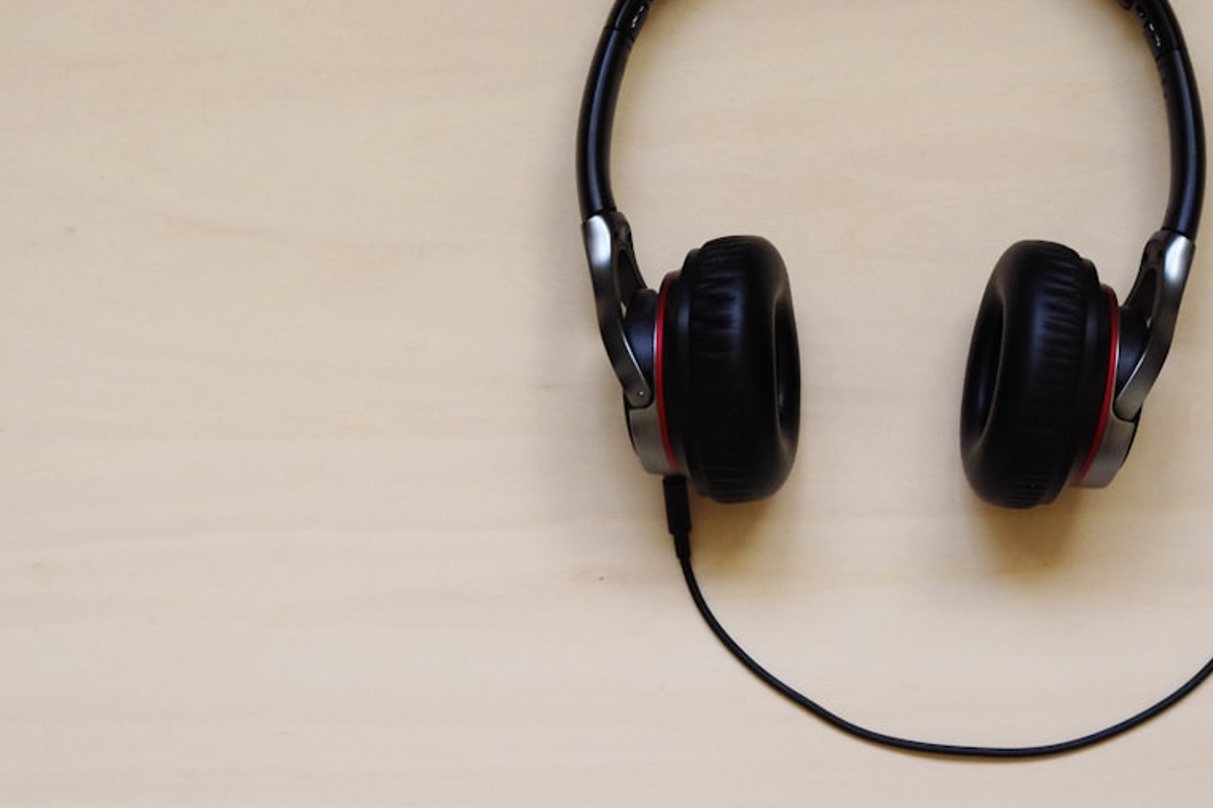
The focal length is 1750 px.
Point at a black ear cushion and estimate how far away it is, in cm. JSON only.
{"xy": [732, 368], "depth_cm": 45.4}
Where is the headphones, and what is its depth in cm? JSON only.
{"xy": [1032, 295], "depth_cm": 45.7}
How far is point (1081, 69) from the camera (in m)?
0.53
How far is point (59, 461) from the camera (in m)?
0.53
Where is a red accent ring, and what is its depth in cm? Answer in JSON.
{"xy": [1105, 391], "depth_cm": 45.4}
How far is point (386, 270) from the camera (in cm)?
53.2
